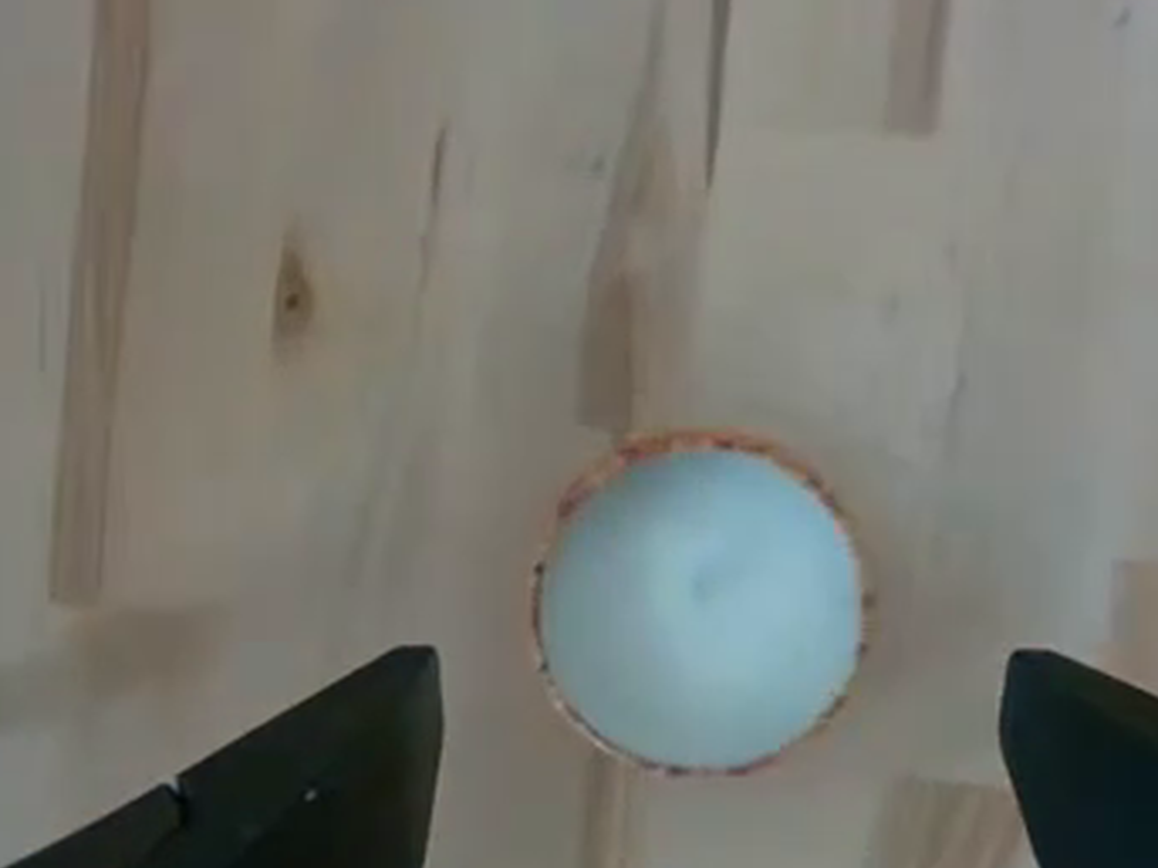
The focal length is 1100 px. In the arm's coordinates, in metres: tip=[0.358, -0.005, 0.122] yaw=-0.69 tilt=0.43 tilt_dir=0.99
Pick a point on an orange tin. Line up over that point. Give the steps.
Orange tin: at (700, 609)
Going straight down, the gripper lands at: (709, 635)
Error right in the image ≈ -0.002 m
Error up in the image ≈ 0.006 m
Image right, in the arm's axes = (cos(yaw), sin(yaw)) = (cos(-0.69), sin(-0.69)) = (0.771, -0.637)
Image up, in the arm's axes = (-sin(yaw), cos(yaw)) = (0.637, 0.771)
Move = error right × image right + error up × image up = -0.002 × (0.771, -0.637) + 0.006 × (0.637, 0.771) = (0.002, 0.006) m
Target = tip + move = (0.358, -0.005) + (0.002, 0.006) = (0.360, 0.001) m
Distance to move = √(0.002² + 0.006²) = 0.006 m
Lined up already (within 0.02 m)? 0.006 < 0.02, so yes
